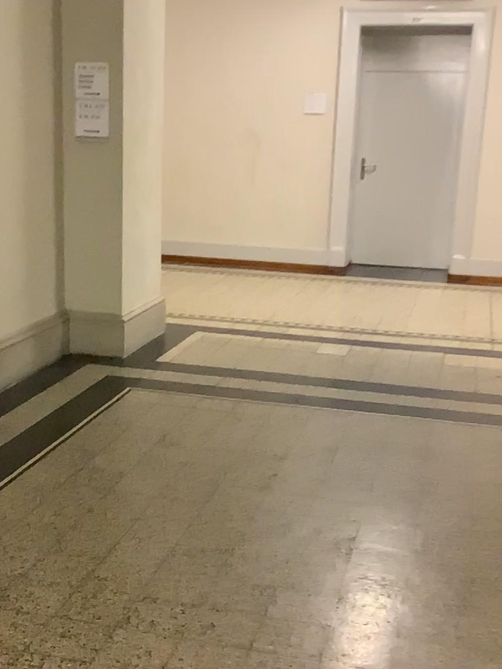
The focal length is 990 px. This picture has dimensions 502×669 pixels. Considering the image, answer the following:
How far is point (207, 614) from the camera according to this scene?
2976mm

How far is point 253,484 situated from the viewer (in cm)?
402

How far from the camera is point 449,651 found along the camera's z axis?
9.27ft

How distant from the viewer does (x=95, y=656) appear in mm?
2707

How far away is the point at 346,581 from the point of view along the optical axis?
3223 millimetres

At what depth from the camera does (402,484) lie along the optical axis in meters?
4.08

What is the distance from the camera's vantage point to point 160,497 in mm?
3839

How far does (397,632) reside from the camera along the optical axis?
2.92 m
